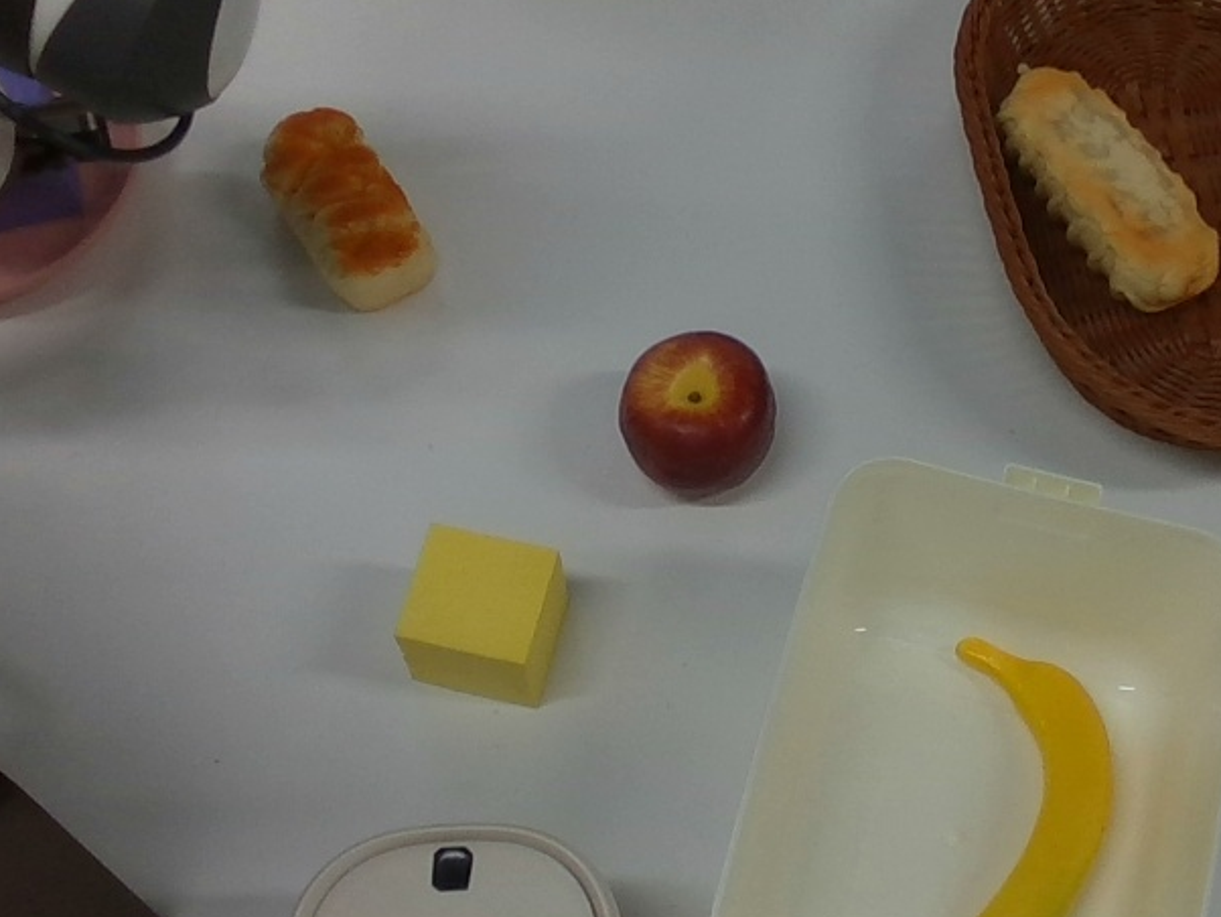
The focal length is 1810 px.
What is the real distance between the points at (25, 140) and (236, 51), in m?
0.21
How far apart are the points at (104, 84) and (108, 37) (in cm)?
2.0
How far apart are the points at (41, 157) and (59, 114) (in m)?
0.04
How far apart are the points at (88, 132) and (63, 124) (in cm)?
1.1
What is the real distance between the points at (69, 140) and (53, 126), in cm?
1.5
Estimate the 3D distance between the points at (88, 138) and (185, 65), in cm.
22.0
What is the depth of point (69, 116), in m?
0.87
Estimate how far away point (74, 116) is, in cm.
86.8
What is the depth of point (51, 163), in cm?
91.1
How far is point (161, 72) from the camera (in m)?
0.68
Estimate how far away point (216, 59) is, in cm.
68.7
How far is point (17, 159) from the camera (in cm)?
83.6
